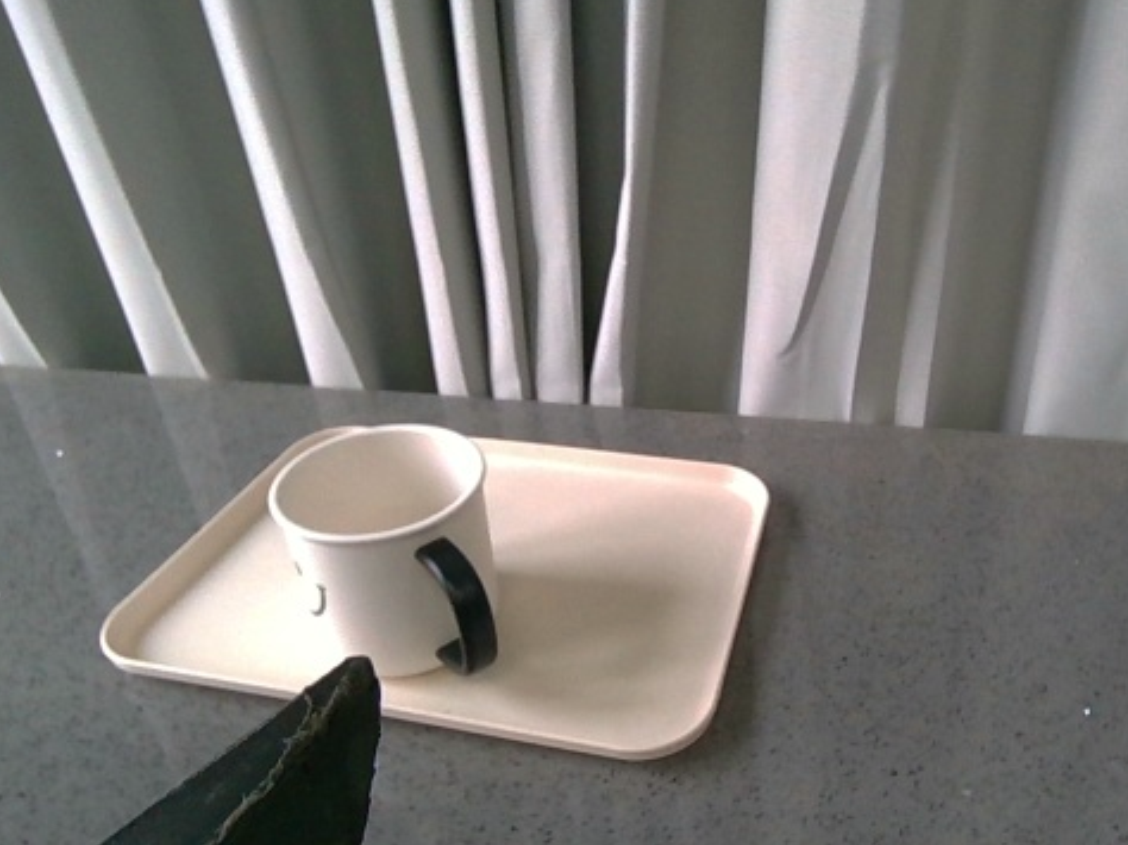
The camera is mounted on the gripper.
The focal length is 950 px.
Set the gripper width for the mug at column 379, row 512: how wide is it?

About 3.2 in, judging by the image.

